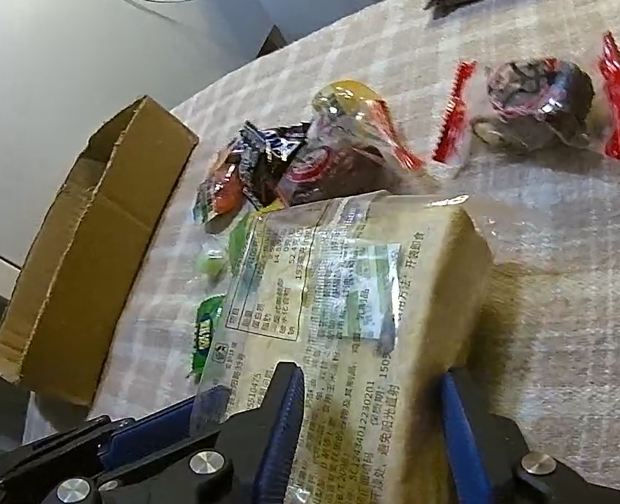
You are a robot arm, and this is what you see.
Quick one: depth of point (62,493)? Measure in inches. Answer in a sentence.
I'd say 2.7 inches.
How far are point (313,283) and point (62,493) from each other? Measure in inches. Tell me briefly.
Around 3.8 inches, point to point.
Guess how far point (313,283) is from the lens. Measure in inches. Answer in a sentence.
I'd estimate 5.6 inches.
State how much farther from the camera point (593,201) is than point (497,461). Measure in inches. Tell me briefly.
Around 2.5 inches deeper.
Which of these is closer to the viewer: point (339,73) or point (364,474)? Answer in a sentence.
It's point (364,474).
What is the distance between point (364,474) and point (593,201), measured point to point? Measure in inches. Tell me briefly.
roughly 4.8 inches
